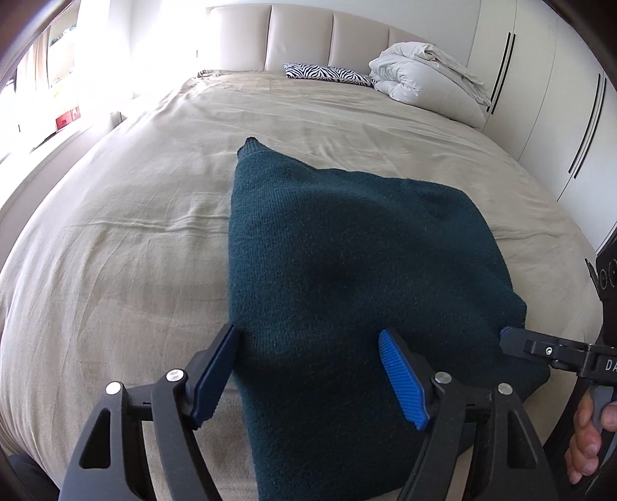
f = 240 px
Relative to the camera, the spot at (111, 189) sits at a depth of 196 mm.
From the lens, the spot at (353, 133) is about 385 mm away.
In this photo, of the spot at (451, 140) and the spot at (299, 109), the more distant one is the spot at (451, 140).
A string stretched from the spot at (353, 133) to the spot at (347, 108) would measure 247 mm.
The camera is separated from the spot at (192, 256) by 157 mm.
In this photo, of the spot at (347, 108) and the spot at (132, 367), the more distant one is the spot at (347, 108).
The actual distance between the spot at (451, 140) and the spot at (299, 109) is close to 446 mm.
